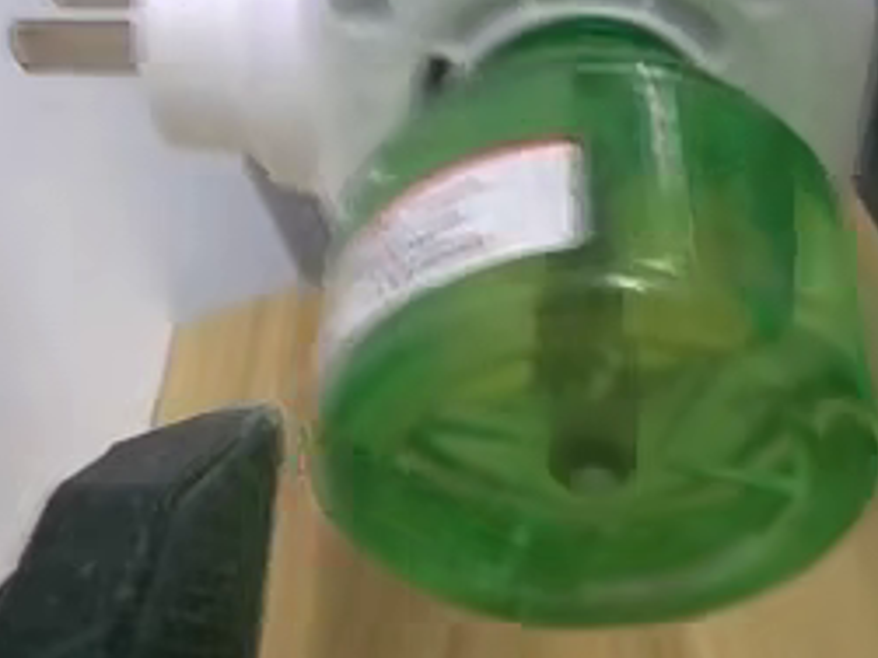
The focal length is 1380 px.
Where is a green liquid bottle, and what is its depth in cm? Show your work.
Pixel: (603, 414)
Endpoints: (323, 322), (858, 322)
Size in the image = 858 - 323 = 535 px
True size: about 4.3 cm
Distance from the camera = focal length * true size / size in the image = 1380 * 4.3 / 535 = 11.1 cm
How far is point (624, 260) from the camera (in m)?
0.100
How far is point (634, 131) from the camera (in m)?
0.111
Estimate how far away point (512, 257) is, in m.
0.102
